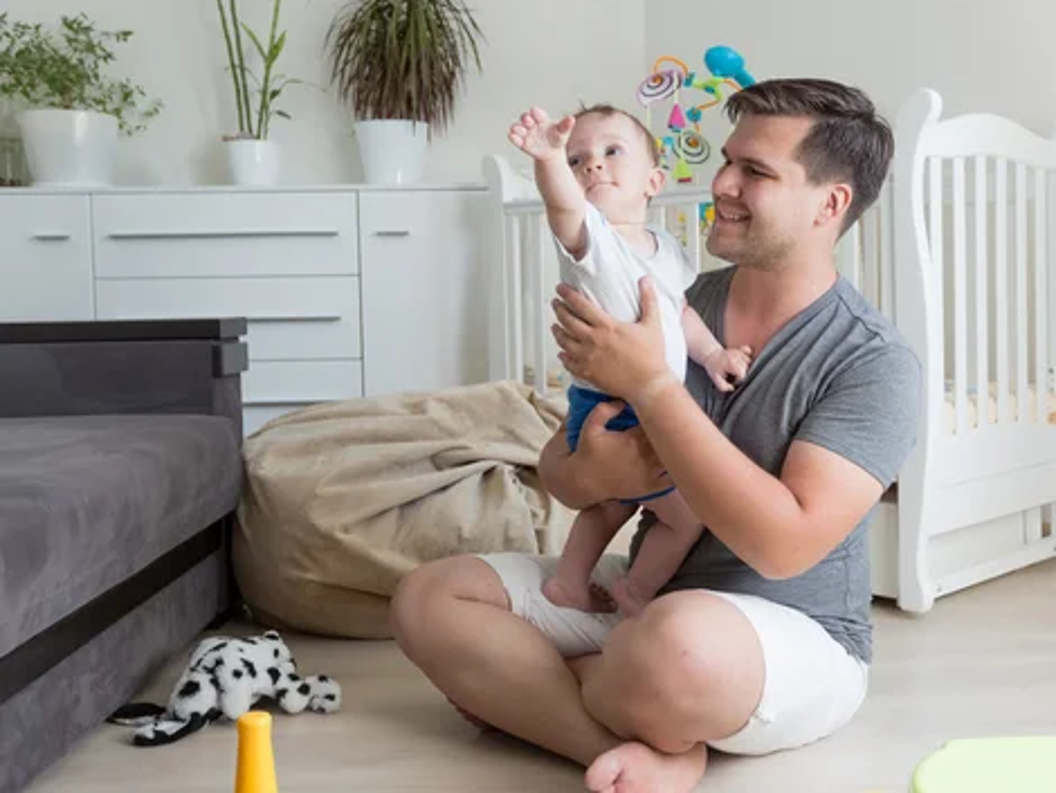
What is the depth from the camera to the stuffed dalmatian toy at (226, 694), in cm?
176.3
